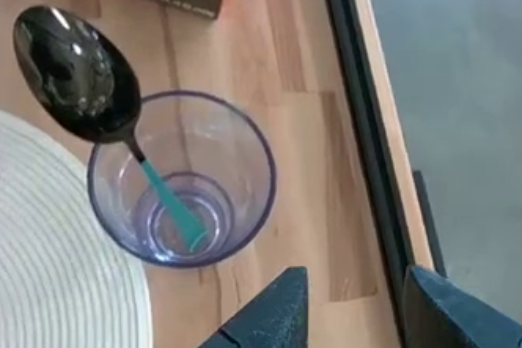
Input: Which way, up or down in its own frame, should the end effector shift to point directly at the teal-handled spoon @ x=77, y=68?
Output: Up.
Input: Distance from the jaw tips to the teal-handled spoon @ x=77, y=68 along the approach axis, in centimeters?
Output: 12.4 cm.
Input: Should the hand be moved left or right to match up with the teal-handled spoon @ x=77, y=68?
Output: Left.
